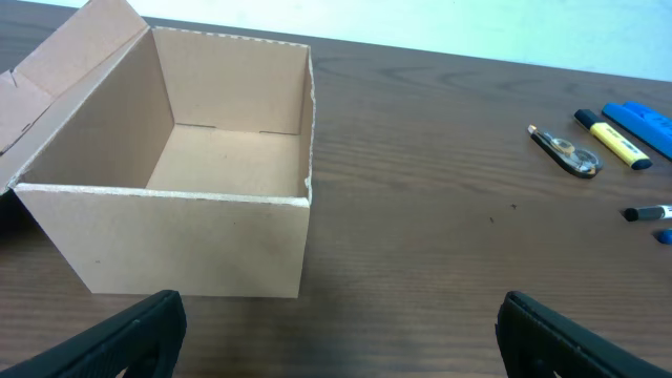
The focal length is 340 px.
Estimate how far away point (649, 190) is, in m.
0.403
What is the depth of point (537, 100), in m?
0.530
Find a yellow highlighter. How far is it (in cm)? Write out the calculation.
Position in the image: (603, 131)
Edges: (576, 111), (646, 167)
Span in the image = √((646 - 576)² + (167 - 111)²) = 90 px
Actual span ≈ 11.5 cm
Distance from the camera = focal length · actual span / span in the image = 340 · 11.5 / 90 = 43.4 cm
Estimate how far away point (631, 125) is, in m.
0.498
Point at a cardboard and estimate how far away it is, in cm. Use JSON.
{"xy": [154, 169], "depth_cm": 30.5}
